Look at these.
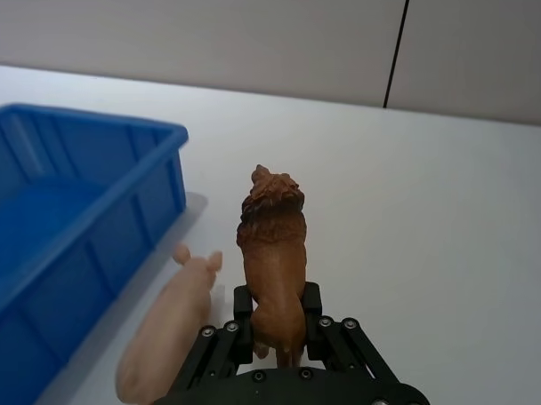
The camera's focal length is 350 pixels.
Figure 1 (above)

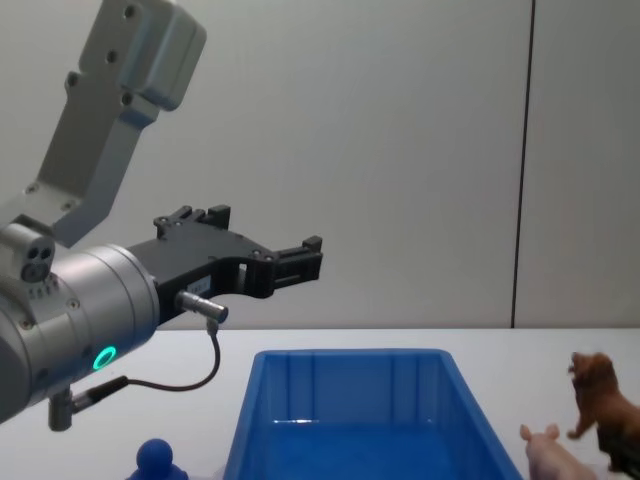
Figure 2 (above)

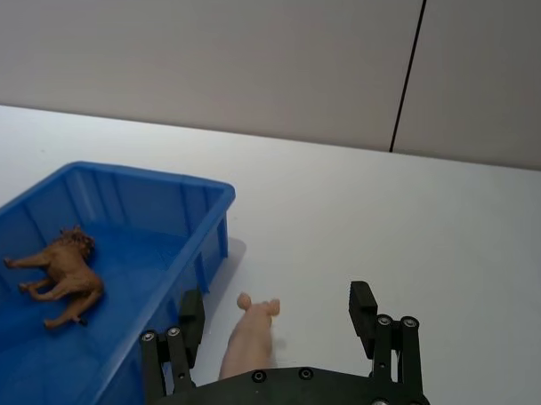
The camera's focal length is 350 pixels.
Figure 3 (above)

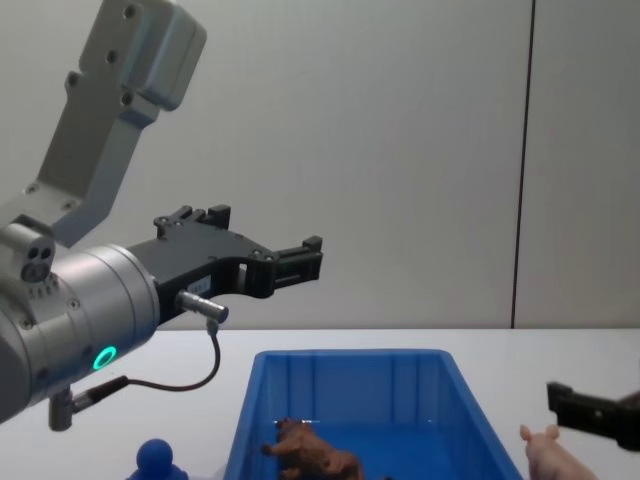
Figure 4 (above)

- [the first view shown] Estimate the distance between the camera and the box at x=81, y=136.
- Roughly 299 mm
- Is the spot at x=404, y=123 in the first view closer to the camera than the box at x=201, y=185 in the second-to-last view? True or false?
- False
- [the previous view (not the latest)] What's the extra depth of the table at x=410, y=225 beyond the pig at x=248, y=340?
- Roughly 168 mm
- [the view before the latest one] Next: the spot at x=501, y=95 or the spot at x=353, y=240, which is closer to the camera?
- The spot at x=353, y=240
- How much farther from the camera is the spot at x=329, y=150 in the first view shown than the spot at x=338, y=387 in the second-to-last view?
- 280 mm
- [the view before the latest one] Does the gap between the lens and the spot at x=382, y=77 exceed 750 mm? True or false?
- False
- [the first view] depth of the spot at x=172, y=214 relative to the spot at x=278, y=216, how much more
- Roughly 119 mm
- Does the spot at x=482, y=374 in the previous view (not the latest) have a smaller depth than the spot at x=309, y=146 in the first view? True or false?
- True
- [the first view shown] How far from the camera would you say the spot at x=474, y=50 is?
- Roughly 416 mm
